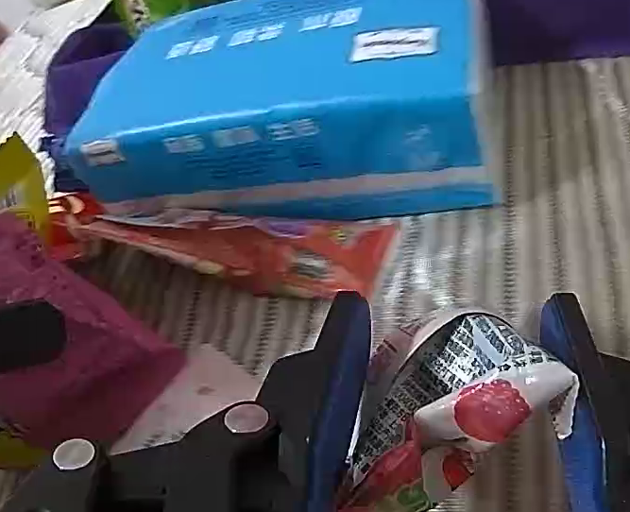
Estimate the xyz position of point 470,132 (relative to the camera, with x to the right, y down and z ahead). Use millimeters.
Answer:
(45, -35, 161)

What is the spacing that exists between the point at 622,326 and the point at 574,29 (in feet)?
0.436

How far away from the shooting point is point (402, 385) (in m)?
0.100

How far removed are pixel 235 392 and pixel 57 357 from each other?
0.057m

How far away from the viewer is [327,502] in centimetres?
7.5

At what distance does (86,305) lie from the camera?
7.29 inches

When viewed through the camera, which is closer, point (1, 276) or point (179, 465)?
point (179, 465)

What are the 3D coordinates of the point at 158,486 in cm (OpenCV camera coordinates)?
(-2.4, 3.3, 7.7)

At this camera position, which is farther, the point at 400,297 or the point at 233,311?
the point at 233,311

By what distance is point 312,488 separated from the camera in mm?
73

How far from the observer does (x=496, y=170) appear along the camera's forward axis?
18.0 cm

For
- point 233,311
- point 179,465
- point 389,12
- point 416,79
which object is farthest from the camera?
point 233,311

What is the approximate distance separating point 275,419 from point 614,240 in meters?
0.132

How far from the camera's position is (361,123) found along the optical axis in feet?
0.546

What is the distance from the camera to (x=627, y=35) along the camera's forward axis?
20.5 centimetres

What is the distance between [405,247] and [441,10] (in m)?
0.079

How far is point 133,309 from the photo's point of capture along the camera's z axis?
0.722ft

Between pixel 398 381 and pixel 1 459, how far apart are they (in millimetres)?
169

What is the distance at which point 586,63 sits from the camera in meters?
0.217

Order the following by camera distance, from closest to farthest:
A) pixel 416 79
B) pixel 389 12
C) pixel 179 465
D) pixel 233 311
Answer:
1. pixel 179 465
2. pixel 416 79
3. pixel 389 12
4. pixel 233 311

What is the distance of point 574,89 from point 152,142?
0.540ft

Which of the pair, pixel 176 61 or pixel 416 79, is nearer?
pixel 416 79

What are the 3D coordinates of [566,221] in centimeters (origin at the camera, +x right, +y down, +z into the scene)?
(8.1, -1.0, 17.6)
